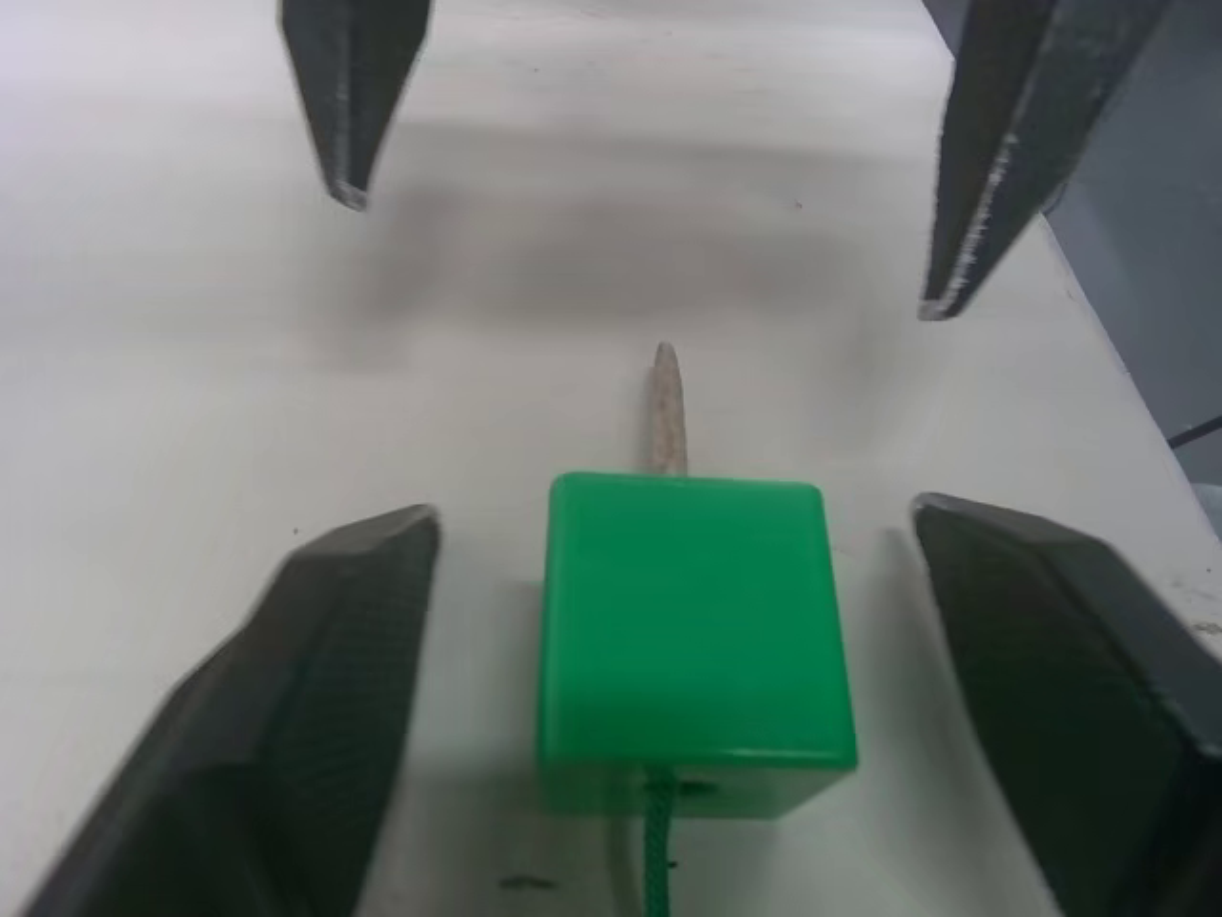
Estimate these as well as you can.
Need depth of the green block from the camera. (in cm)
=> 7.1 centimetres
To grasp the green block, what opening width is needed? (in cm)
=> 2.8 centimetres
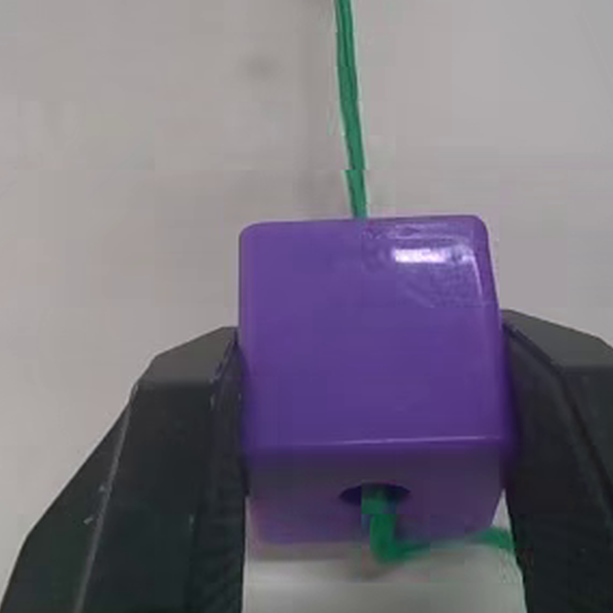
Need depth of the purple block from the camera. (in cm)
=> 9.0 centimetres
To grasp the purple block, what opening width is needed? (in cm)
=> 2.6 centimetres
